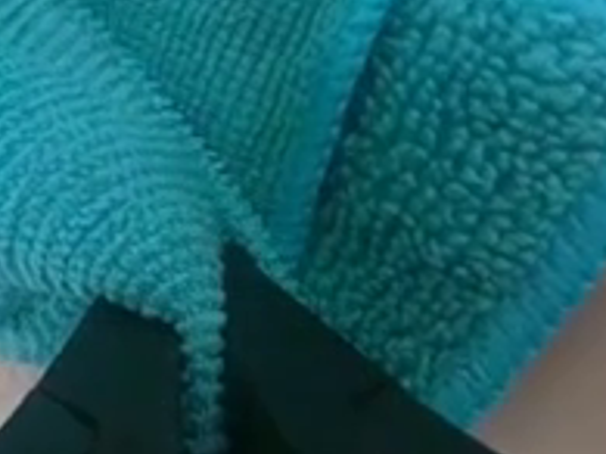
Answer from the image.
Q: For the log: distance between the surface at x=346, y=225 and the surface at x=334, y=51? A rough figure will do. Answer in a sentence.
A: That's roughly 2 centimetres.
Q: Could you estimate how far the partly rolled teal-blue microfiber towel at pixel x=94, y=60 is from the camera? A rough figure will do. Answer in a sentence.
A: It's roughly 10 centimetres from the lens.
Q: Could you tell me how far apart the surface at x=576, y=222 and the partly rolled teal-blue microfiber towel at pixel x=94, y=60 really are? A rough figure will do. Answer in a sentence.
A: That's roughly 5 centimetres.
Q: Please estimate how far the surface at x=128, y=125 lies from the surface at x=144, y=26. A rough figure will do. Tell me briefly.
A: ~2 centimetres
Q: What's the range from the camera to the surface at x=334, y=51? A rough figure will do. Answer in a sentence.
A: It's 11 centimetres away.
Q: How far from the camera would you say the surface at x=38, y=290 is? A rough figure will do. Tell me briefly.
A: About 10 centimetres.
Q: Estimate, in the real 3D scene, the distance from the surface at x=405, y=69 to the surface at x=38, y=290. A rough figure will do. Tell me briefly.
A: Roughly 5 centimetres in a straight line.
